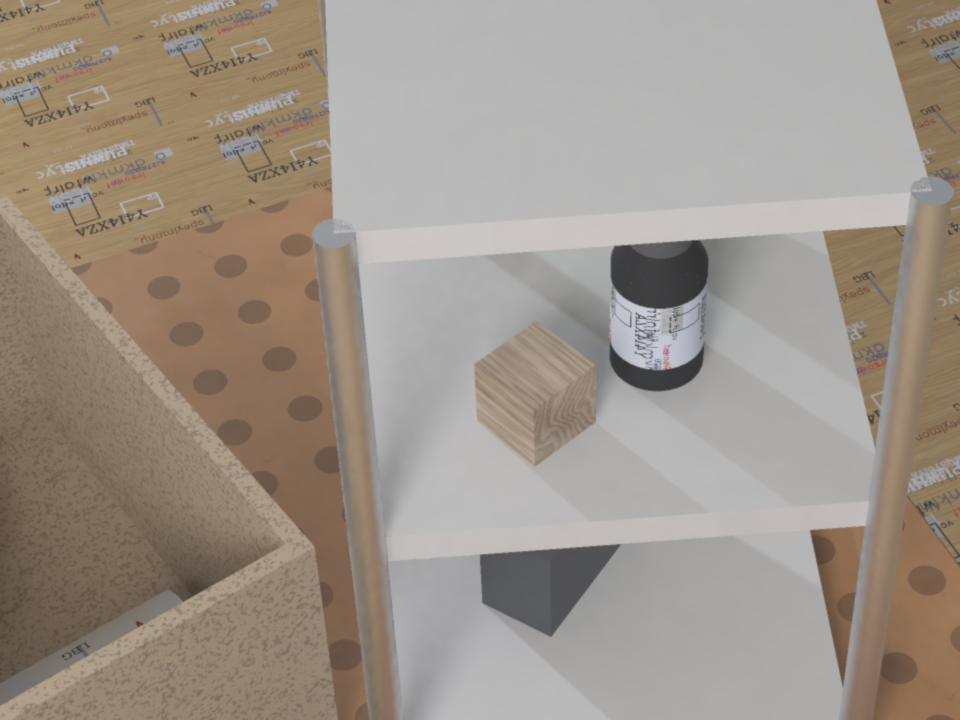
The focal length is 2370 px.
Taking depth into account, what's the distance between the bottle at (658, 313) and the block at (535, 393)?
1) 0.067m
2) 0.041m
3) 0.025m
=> 1
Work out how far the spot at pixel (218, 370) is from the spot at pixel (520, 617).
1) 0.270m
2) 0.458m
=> 1
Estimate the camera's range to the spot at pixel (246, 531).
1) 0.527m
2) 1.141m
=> 2
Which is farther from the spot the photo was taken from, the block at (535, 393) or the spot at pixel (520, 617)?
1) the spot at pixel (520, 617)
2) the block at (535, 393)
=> 1
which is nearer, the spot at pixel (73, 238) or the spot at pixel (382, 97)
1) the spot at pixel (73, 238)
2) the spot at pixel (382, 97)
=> 2
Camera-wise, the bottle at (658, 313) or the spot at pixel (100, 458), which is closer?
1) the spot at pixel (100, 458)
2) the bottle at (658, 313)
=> 2
